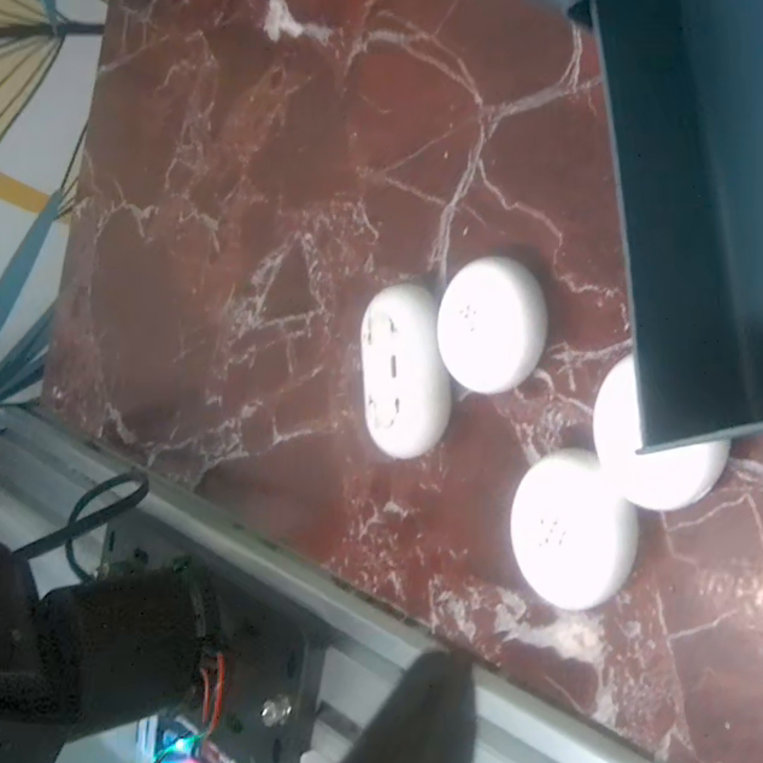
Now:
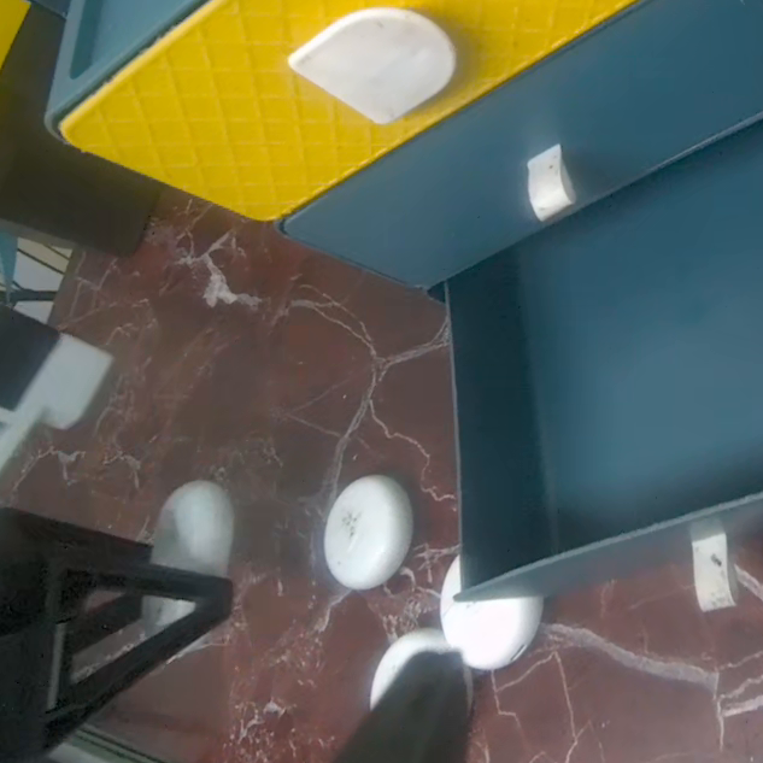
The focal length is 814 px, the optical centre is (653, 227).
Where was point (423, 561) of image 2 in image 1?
[563, 364]
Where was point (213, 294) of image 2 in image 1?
[275, 25]
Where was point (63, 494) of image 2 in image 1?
[142, 253]
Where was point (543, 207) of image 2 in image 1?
out of view
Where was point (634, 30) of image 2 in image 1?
out of view
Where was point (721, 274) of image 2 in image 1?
out of view
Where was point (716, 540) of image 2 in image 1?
out of view
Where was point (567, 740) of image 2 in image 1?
out of view
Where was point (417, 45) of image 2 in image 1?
out of view
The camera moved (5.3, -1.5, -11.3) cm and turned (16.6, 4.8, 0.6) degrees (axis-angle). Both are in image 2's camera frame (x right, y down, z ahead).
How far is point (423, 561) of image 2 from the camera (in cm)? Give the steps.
In image 1: (563, 364)
Lens distortion: small, but non-square pixels can throw off triangulation
Estimated depth ≈ 39.6 cm
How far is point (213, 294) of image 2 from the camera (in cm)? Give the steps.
In image 1: (275, 25)
Lens distortion: small, but non-square pixels can throw off triangulation
Estimated depth ≈ 56.4 cm
